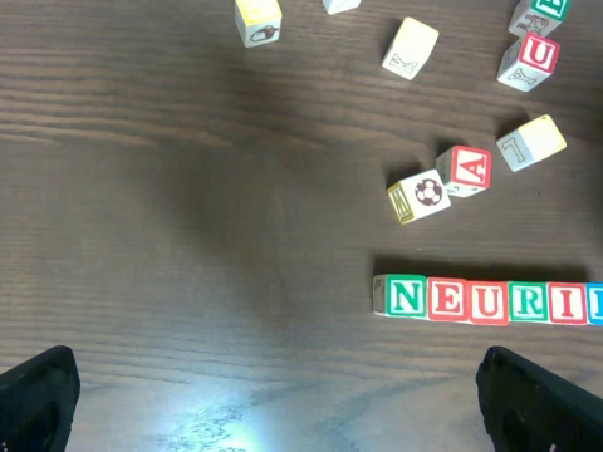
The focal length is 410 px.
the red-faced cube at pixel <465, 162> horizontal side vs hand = right
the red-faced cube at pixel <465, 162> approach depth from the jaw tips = 22.5 centimeters
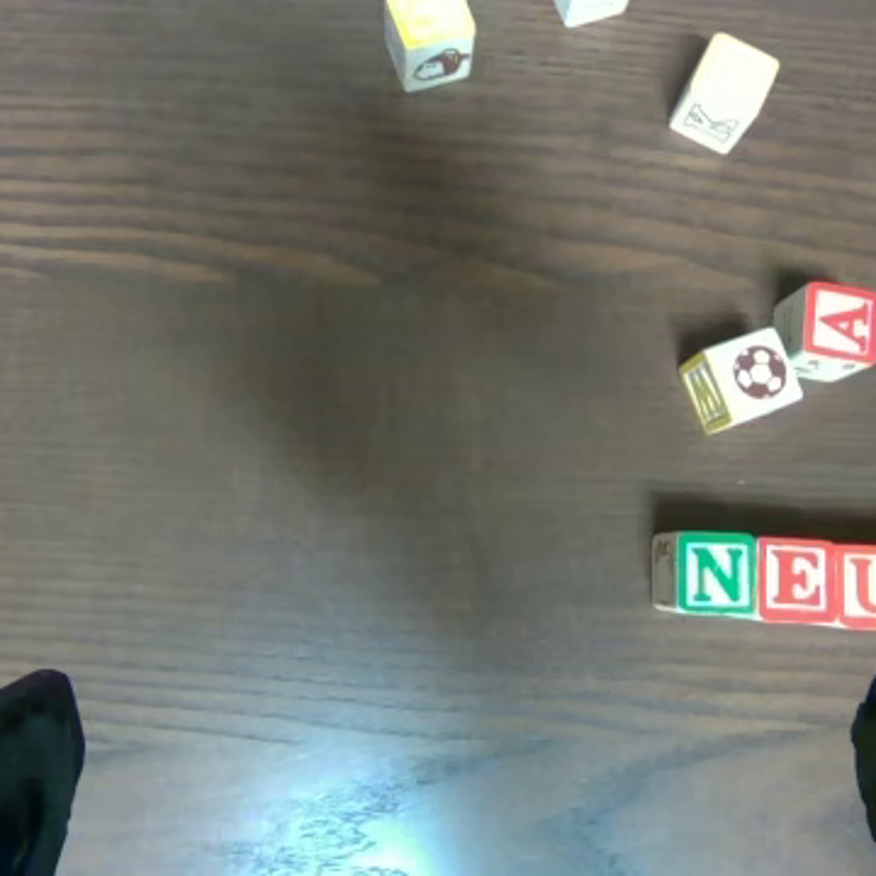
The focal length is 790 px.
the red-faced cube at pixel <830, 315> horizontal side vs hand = right
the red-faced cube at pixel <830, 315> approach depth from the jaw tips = 22.5 centimeters
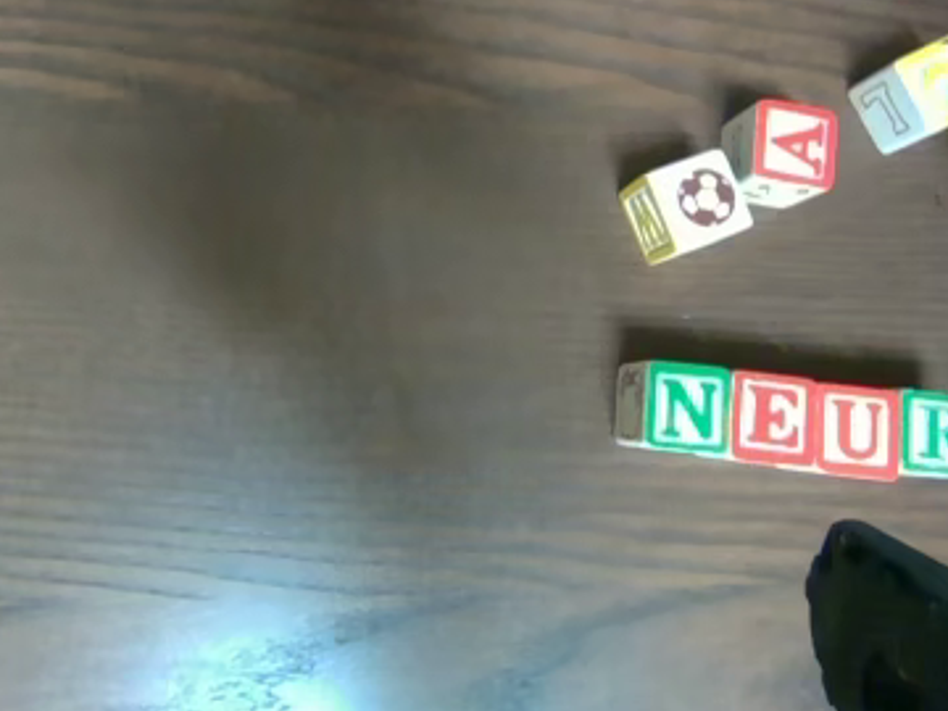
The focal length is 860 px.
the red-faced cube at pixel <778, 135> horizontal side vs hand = right
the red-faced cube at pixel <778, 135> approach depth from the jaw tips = 22.5 centimeters
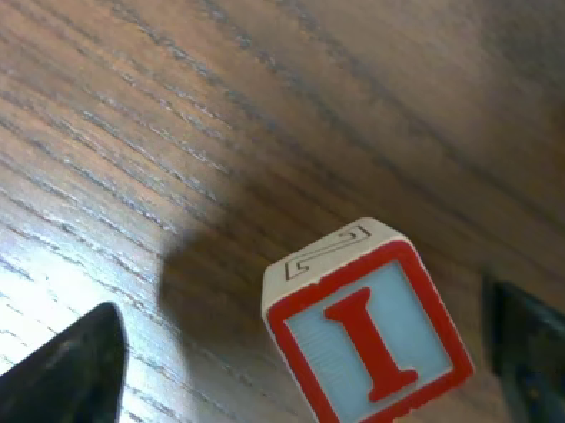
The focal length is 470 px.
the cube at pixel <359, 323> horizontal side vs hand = right
